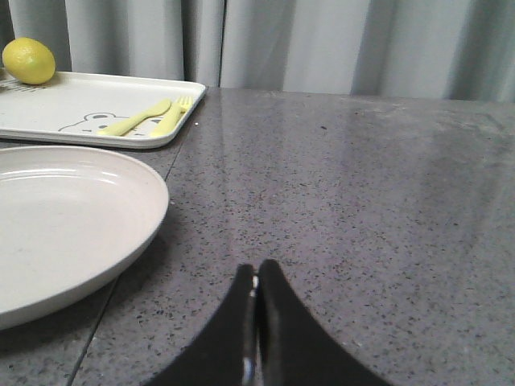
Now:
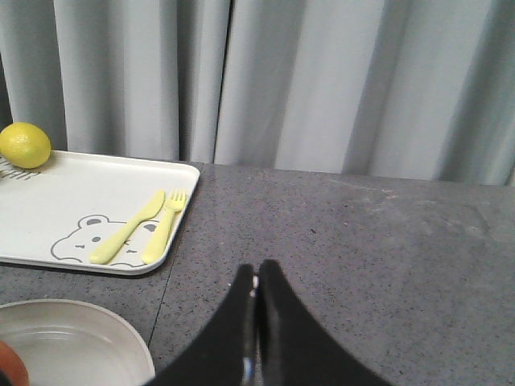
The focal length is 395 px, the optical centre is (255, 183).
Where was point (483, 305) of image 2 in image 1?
[502, 172]
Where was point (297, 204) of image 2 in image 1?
[306, 112]
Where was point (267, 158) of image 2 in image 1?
[274, 83]
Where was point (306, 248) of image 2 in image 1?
[316, 138]
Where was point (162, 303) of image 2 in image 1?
[172, 167]
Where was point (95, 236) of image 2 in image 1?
[101, 124]
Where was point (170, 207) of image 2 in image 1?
[177, 107]
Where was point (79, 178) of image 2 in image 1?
[84, 92]
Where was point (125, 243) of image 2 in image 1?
[133, 129]
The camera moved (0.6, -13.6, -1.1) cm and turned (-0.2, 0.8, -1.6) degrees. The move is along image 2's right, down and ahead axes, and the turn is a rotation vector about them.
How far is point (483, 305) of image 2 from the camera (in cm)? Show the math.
Match in image 1: (502, 172)
Lens distortion: small
With the camera's turn undone = (502, 172) rotated by (0.2, -0.8, 1.6) degrees = (495, 177)
Disparity in y = 177 − 305 = -128 px
Pixels from centre = 177 − 183 = -6 px
Depth = (focal length × move down − pixels from centre × move ahead) ÷ disparity = (395 × (-13.6) − (-6) × (-1.1)) ÷ (-128) = (-5372 − 6.6) ÷ (-128) = -5378.6 ÷ (-128) = 42.0 cm
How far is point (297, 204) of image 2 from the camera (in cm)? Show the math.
Match in image 1: (306, 112)
Lens distortion: small
With the camera's turn undone = (306, 112) rotated by (0.2, -0.8, 1.6) degrees = (302, 112)
Disparity in y = 112 − 204 = -92 px
Pixels from centre = 112 − 183 = -71 px
Depth = (focal length × move down − pixels from centre × move ahead) ÷ disparity = (395 × (-13.6) − (-71) × (-1.1)) ÷ (-92) = (-5372 − 78.1) ÷ (-92) = -5450.1 ÷ (-92) = 59.2 cm
